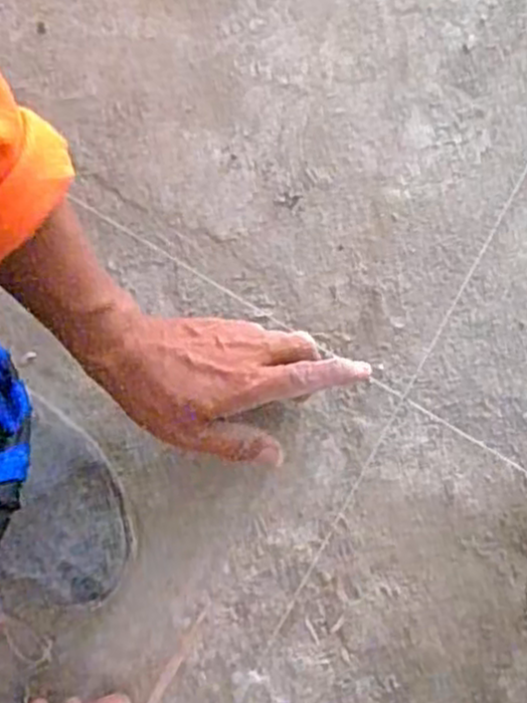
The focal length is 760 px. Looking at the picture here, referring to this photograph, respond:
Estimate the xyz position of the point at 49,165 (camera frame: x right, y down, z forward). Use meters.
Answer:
(-0.111, -0.098, 0.412)

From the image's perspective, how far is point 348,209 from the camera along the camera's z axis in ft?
1.95

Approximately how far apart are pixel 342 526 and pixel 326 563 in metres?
0.03

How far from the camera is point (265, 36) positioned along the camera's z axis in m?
0.63

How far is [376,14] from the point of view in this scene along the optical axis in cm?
62.3

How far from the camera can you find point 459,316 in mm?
573

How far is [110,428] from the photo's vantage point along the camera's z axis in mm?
584

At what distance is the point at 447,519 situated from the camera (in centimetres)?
55.0

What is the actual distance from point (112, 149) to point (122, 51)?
8.7 centimetres

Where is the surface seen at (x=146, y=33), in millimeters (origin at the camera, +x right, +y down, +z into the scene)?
(-95, -264, 636)

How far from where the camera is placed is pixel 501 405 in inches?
21.99

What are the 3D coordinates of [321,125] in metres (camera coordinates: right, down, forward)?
(0.049, -0.184, 0.610)

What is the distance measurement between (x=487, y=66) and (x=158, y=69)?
27.3 centimetres

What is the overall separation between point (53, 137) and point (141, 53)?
0.814 feet

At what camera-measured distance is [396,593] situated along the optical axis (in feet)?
1.79

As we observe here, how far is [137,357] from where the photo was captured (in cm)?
48.4

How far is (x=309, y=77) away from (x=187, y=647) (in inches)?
17.55

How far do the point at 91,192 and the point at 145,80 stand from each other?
10.5 centimetres
